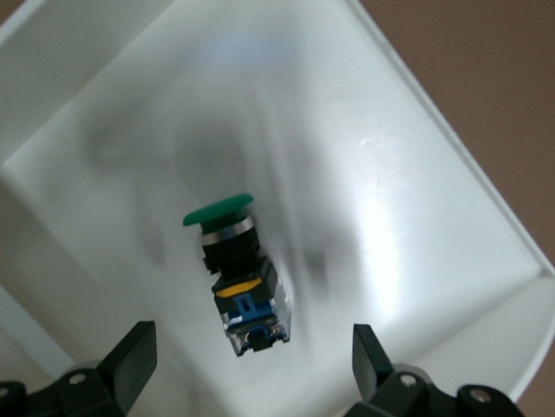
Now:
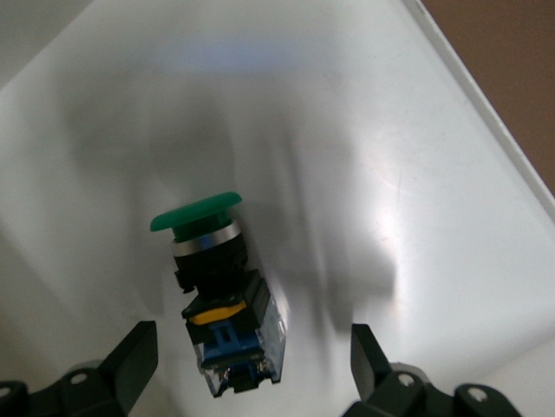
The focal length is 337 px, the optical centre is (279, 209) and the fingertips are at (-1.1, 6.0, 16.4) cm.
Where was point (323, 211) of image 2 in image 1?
[318, 206]
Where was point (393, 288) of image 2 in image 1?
[376, 267]
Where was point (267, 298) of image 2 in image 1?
[276, 278]
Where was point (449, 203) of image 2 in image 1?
[417, 197]
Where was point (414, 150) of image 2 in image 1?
[388, 156]
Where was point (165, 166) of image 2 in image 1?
[188, 174]
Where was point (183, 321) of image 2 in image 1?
[212, 295]
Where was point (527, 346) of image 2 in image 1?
[482, 310]
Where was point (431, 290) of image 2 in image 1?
[406, 268]
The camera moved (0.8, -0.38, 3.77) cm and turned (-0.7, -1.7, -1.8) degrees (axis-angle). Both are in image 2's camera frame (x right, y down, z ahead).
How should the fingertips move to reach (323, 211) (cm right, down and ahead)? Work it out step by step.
Match in image 1: (318, 206)
Lens distortion: small
Without the rotation = (318, 206) rotated by (0.7, 1.7, 1.8) degrees = (328, 203)
Parallax in y = 203 - 211 = -8 px, too small to triangulate
Depth by eye ≈ 15.8 cm
Right of the camera = (x - centre x) × depth / focal length = (323 - 279) × 15.8 / 337 = 2.1 cm
Down from the camera = (y - centre y) × depth / focal length = (211 - 209) × 15.8 / 337 = 0.1 cm
Offset = (right, down, depth) - fingertips = (2.1, 0.1, 15.8) - (-1.1, 6.0, 16.4) = (3.2, -5.9, -0.6) cm
Would the fingertips close on that exact spot? no
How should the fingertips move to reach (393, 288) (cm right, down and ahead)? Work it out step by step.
Match in image 1: (376, 267)
Lens distortion: small
Without the rotation = (376, 267) rotated by (0.7, 1.7, 1.8) degrees = (385, 266)
Parallax in y = 266 - 288 = -22 px
Pixels from centre = 266 - 209 = 57 px
Depth = (focal length × move down - pixels from centre × move ahead) / parallax = (337 × (-0.38) - 57 × 3.77) / (-22) = (-128.06 - 214.89) / (-22) = -342.95 / (-22) = 15.6 cm
Right of the camera = (x - centre x) × depth / focal length = (393 - 279) × 15.6 / 337 = 5.3 cm
Down from the camera = (y - centre y) × depth / focal length = (288 - 209) × 15.6 / 337 = 3.7 cm
Offset = (right, down, depth) - fingertips = (5.3, 3.7, 15.6) - (-1.1, 6.0, 16.4) = (6.4, -2.3, -0.8) cm
Would the fingertips close on that exact spot? no
